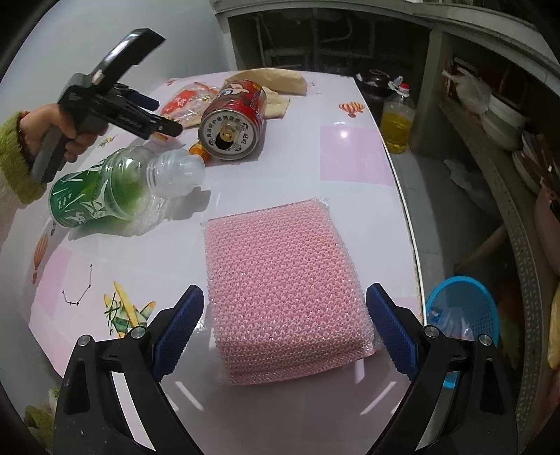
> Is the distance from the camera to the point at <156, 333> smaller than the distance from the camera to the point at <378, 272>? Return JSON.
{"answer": true}
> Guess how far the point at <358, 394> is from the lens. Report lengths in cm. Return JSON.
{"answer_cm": 9.1}
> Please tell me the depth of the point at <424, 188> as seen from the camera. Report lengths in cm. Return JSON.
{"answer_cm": 76.5}
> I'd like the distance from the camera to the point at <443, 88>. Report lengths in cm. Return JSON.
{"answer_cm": 54.2}
